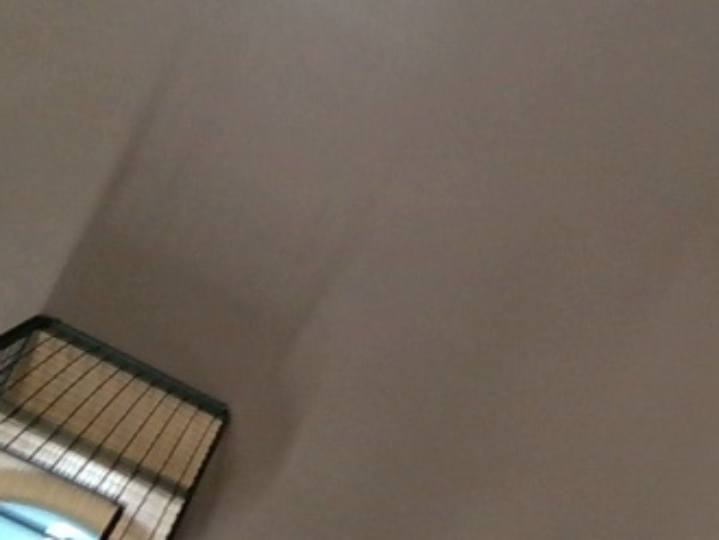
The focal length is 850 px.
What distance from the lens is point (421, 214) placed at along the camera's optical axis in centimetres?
62.8

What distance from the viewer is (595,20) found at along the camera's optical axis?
59.9 centimetres

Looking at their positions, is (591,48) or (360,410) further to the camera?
(360,410)

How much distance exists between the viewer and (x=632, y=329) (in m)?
0.642

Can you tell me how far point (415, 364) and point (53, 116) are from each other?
31.5 centimetres

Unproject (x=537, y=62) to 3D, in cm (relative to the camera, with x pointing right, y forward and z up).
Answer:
(12.9, 60.6, 15.0)

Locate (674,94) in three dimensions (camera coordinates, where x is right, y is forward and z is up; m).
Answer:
(0.233, 0.608, 0.130)

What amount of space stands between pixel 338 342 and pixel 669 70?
0.319 metres

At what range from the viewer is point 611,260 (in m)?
0.632

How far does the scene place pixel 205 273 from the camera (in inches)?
25.12

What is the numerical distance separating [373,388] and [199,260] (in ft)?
0.532

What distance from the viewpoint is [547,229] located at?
24.74 inches

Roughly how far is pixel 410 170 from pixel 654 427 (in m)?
0.284

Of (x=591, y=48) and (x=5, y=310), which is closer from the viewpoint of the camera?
(x=591, y=48)

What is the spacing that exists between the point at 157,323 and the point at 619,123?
1.228 feet

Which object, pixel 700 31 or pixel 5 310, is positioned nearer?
pixel 700 31

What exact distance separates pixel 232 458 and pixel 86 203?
21.9 centimetres

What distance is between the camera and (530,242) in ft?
2.070

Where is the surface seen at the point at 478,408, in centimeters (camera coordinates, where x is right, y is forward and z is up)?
(9.4, 65.3, -10.9)

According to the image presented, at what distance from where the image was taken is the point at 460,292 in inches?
25.14

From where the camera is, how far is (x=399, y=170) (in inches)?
24.49
